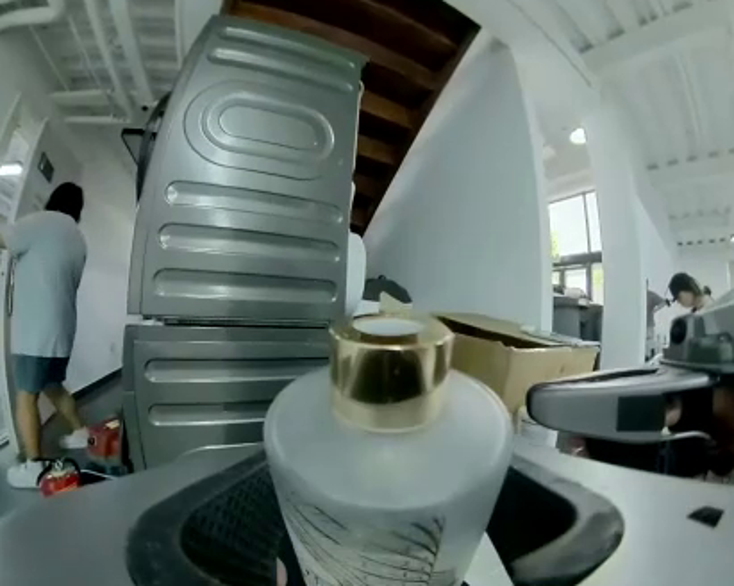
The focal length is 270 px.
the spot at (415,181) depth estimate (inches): 68.9
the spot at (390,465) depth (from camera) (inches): 2.2
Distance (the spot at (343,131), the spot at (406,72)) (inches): 42.3
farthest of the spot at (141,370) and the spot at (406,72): spot at (406,72)
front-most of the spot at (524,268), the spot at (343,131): spot at (343,131)
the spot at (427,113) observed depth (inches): 58.3
